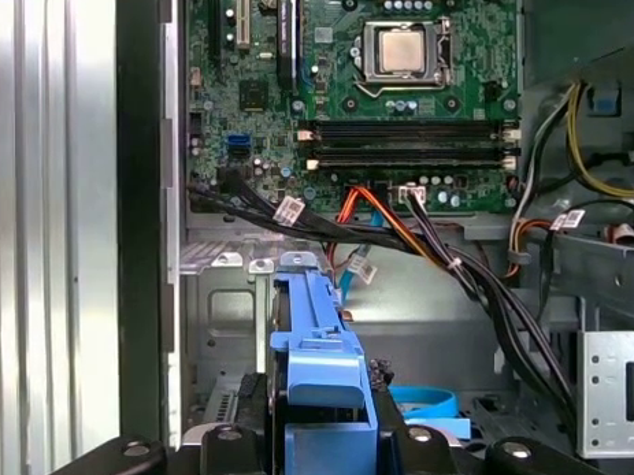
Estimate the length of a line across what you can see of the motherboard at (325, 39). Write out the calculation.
True span: about 24.3 cm
Edges: (188, 39), (515, 39)
Span in the image = 515 - 188 = 327 px
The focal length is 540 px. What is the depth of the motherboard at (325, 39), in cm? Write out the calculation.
Depth = focal length * true span / span in the image = 540 * 24.3 / 327 = 40.1 cm
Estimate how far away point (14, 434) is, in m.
0.42
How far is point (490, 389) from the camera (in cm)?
41.7
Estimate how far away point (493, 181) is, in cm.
40.2
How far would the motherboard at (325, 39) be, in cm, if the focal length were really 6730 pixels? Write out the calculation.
Depth = focal length * true span / span in the image = 6730 * 24.3 / 327 = 500.1 cm
